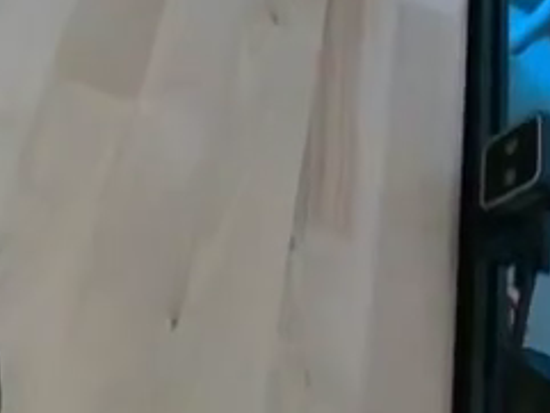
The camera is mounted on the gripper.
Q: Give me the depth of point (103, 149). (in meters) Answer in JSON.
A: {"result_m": 0.365}
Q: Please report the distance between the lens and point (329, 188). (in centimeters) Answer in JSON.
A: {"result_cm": 40.4}
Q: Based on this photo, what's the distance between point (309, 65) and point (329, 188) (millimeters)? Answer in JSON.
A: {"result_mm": 80}
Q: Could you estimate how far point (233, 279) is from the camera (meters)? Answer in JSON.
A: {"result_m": 0.359}
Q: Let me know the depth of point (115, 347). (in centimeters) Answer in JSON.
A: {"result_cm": 32.3}
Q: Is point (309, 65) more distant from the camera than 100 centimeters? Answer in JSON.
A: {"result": false}
